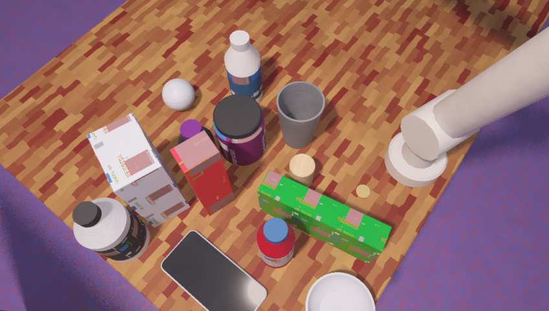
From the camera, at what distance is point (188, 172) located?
44.3 cm

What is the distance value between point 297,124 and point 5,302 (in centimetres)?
124.3

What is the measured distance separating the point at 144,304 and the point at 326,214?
94.9cm

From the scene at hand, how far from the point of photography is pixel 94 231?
1.538 feet

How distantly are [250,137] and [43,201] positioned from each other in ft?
1.188

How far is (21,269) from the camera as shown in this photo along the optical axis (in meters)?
1.263

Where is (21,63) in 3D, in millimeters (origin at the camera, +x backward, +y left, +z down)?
(-1648, 1113, -403)

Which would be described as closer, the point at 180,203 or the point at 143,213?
the point at 143,213

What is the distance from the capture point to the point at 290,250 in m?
0.485

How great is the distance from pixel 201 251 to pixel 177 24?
477 millimetres

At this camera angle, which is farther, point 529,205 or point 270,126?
point 529,205

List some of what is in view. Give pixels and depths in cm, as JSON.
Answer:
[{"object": "box", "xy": [204, 172], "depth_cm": 46.9}, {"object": "cylinder", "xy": [302, 169], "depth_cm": 56.8}, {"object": "cup", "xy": [299, 107], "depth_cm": 62.9}, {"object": "ball", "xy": [178, 94], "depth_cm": 64.0}]

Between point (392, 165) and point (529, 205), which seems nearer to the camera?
point (392, 165)

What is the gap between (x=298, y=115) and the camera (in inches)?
25.46

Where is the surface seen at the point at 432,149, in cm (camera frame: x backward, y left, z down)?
(-50.0, -21.2, -0.8)

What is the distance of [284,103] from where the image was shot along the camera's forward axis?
0.602 metres

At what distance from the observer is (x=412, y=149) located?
1.781 feet

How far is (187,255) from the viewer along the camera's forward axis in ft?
1.852
